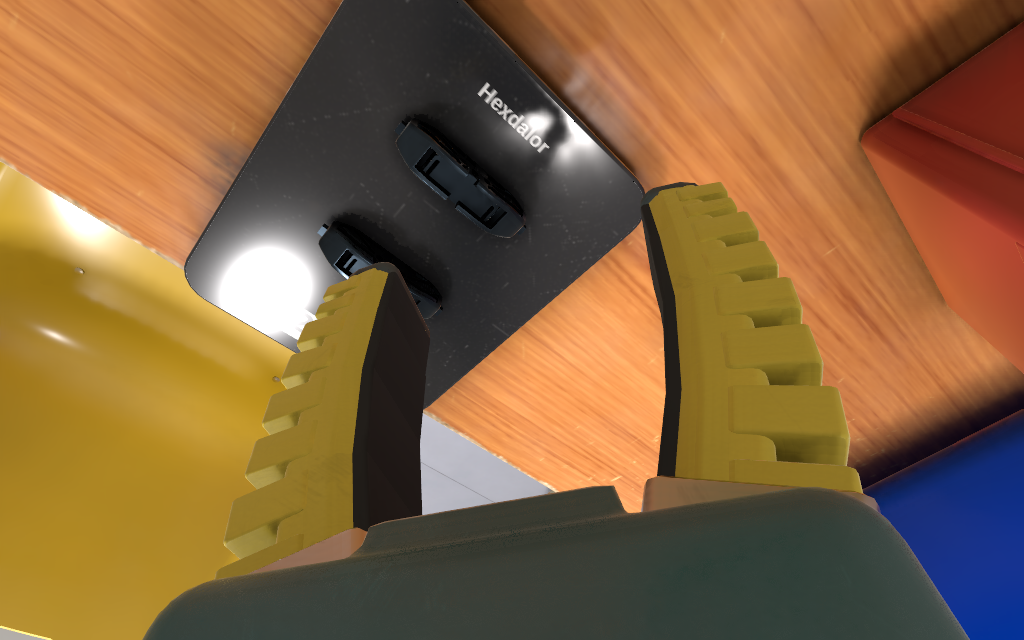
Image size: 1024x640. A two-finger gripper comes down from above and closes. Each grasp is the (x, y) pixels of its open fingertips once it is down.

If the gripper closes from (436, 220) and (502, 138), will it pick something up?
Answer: Yes

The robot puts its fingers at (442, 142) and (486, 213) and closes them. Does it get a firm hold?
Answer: No

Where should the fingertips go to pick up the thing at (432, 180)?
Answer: [[440, 207], [492, 148]]

